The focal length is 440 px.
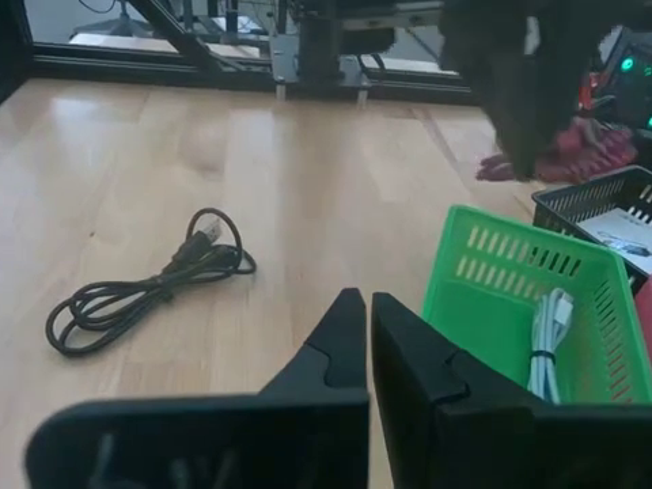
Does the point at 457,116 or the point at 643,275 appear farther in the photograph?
the point at 457,116

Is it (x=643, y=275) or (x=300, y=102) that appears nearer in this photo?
(x=643, y=275)

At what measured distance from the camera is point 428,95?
0.617m

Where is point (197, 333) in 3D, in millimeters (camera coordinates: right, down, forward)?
(-76, 53, 265)

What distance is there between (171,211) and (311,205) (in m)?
0.115

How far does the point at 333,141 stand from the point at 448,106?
22.7 centimetres

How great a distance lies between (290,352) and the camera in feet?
0.855

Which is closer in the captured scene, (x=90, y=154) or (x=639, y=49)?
(x=90, y=154)

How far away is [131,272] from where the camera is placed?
0.983 ft

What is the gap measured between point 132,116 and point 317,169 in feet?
0.709

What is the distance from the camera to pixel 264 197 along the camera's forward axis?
0.388 metres

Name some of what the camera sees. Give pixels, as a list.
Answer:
- white cable (545, 333)

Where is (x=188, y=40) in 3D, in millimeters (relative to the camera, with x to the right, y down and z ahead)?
(-166, -246, 532)

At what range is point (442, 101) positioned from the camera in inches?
24.56

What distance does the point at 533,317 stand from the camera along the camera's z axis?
11.78 inches

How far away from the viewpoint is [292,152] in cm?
45.7

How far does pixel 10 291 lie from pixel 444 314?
0.908 ft

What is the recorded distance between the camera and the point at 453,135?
0.542 metres
